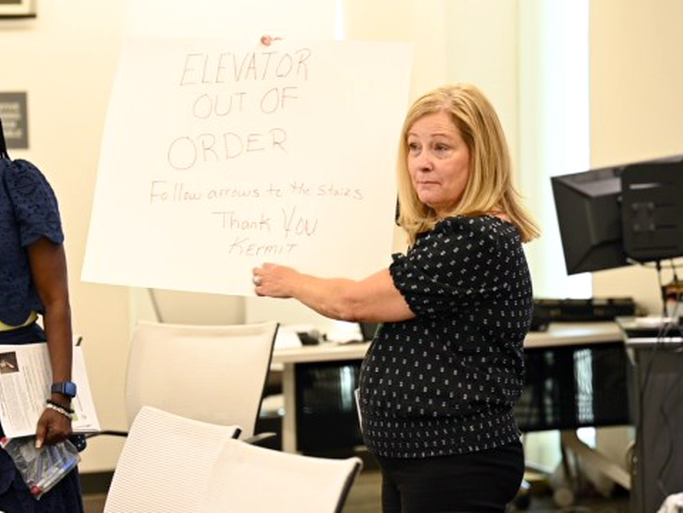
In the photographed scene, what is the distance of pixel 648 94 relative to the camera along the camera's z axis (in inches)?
231

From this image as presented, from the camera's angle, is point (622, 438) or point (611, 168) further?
point (622, 438)

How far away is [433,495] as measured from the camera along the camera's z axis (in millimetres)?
2398

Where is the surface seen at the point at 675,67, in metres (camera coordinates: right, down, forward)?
(1.52, -0.86, 5.82)

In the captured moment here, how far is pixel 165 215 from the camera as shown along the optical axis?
2.97m

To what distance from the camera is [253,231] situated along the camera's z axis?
290 cm

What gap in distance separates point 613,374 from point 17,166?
127 inches

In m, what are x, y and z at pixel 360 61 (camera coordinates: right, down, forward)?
(0.04, -0.45, 2.93)

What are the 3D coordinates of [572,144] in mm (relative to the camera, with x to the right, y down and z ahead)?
(1129, -546, 6242)

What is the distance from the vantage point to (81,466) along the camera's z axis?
19.1 feet

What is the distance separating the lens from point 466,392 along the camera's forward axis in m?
2.38

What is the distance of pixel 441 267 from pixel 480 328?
0.46 feet

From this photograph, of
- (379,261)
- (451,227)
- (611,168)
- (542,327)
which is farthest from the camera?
(542,327)

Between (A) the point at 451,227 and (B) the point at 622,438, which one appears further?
(B) the point at 622,438

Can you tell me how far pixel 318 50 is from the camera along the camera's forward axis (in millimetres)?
2953

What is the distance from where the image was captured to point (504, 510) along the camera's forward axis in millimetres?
2480

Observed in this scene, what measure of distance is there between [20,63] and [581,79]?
8.71 feet

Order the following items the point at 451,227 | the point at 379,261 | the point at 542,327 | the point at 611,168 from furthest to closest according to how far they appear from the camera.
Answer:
1. the point at 542,327
2. the point at 611,168
3. the point at 379,261
4. the point at 451,227

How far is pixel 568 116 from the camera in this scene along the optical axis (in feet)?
20.6

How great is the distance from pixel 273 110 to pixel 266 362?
3.67 ft

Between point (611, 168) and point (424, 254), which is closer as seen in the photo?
point (424, 254)

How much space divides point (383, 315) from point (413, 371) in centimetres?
12

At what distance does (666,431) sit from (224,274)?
7.28 ft
